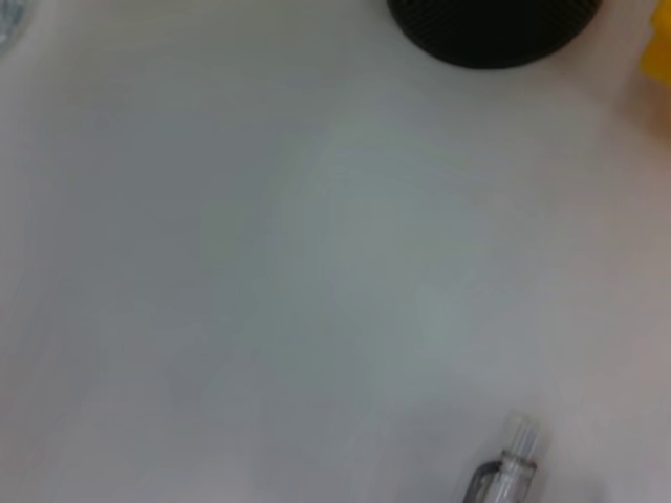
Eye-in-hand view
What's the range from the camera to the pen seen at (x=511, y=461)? 194 millimetres.
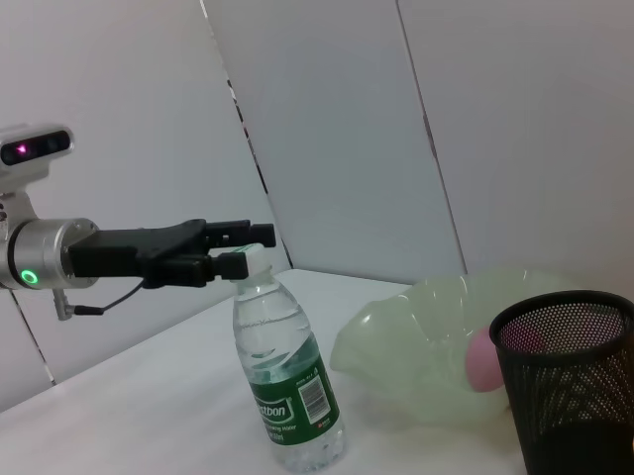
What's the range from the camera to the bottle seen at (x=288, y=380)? 451 millimetres.
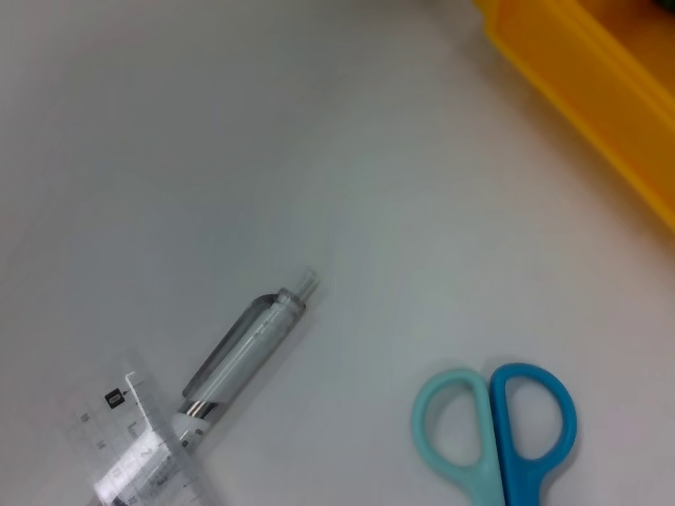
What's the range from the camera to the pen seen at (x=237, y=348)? 218 millimetres.
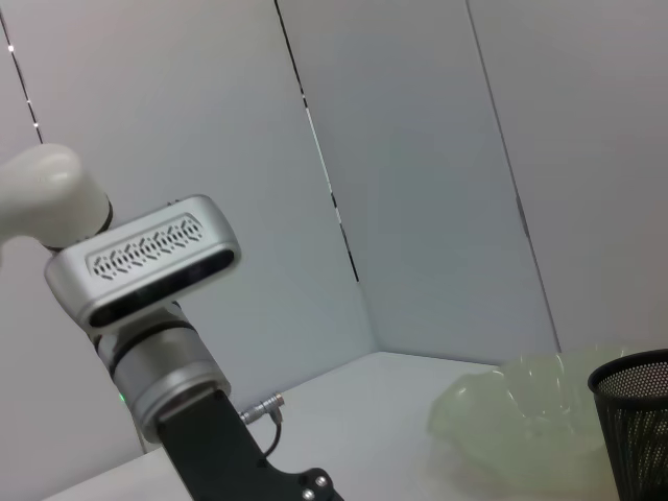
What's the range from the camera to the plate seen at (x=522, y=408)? 635 millimetres.
